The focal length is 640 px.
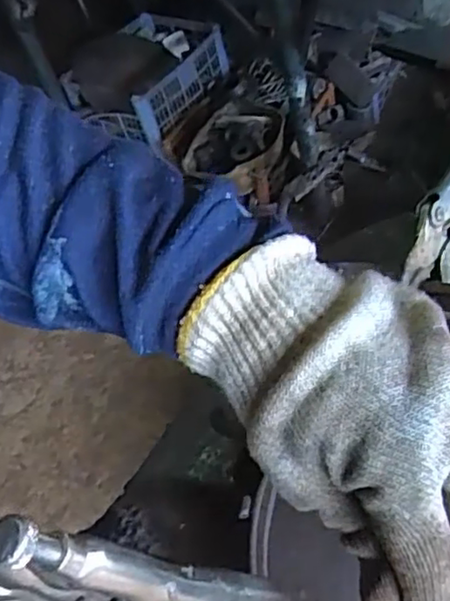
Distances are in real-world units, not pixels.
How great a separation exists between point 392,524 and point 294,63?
4.166 ft

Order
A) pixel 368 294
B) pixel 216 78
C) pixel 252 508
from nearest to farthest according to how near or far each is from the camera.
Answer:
pixel 368 294
pixel 252 508
pixel 216 78

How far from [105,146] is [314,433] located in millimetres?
141

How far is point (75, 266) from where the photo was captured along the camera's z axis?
0.821 ft

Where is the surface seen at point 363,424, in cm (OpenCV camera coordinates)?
(4.7, 4.1, 21.1)

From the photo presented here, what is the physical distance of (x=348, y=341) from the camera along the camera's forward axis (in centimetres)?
22.4

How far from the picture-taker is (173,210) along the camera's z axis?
25.3cm

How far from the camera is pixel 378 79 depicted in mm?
1929

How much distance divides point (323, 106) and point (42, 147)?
1714 mm

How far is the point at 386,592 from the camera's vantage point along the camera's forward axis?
23.1cm

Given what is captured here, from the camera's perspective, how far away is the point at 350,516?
237mm

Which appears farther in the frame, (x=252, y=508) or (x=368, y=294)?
(x=252, y=508)

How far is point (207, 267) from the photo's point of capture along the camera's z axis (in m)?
0.246

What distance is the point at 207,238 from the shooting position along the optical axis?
0.812 feet

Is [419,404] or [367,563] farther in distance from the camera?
[367,563]

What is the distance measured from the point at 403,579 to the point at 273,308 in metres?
0.105

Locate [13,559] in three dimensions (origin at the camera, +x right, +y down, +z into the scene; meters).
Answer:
(-0.055, 0.068, 0.180)

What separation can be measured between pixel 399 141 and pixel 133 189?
1.623ft

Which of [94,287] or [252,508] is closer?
[94,287]

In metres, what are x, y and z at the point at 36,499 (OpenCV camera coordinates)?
(-0.375, 0.400, 1.370)

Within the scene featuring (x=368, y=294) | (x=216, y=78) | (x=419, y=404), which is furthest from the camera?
(x=216, y=78)

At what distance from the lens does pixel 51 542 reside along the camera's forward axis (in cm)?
19.5

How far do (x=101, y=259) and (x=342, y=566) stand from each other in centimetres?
22.8
